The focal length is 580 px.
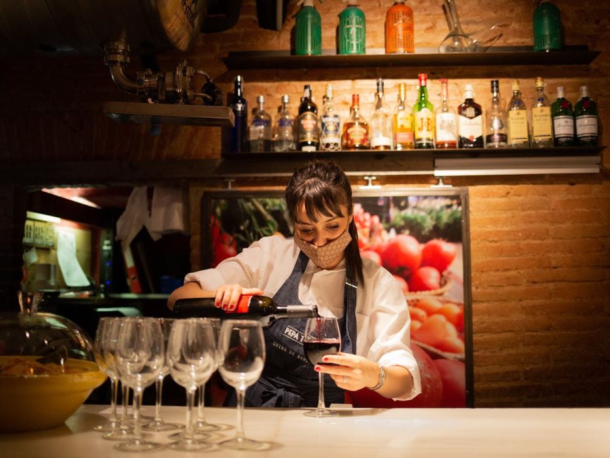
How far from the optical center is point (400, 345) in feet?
5.60

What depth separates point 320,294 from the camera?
6.85 feet

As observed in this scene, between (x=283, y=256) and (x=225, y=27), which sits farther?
(x=225, y=27)

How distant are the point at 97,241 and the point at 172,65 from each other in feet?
8.67

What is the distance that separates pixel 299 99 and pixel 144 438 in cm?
233

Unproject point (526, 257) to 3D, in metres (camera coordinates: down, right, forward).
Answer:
(0.15, 1.15, 2.97)

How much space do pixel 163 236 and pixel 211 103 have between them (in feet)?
11.1

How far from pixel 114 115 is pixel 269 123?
4.85ft

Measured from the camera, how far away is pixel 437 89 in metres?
3.05

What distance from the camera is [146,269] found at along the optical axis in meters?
4.60

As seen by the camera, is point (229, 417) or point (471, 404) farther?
point (471, 404)

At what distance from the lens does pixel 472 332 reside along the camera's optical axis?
9.60 feet

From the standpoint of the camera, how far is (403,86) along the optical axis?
2902 millimetres

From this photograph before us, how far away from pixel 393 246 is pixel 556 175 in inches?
36.9

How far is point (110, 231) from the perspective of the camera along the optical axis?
5.44 meters

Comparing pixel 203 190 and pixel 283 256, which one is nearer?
pixel 283 256

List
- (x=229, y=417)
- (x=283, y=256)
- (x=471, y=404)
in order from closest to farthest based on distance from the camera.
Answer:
(x=229, y=417) < (x=283, y=256) < (x=471, y=404)

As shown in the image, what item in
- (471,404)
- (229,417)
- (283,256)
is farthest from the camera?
(471,404)

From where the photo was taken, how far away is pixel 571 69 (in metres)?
3.05

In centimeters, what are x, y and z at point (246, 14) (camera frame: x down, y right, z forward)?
(-118, -32, 319)

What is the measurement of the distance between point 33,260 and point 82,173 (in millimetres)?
796

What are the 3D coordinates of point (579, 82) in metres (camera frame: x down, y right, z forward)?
(-0.78, 1.46, 3.04)

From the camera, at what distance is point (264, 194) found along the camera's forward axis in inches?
120
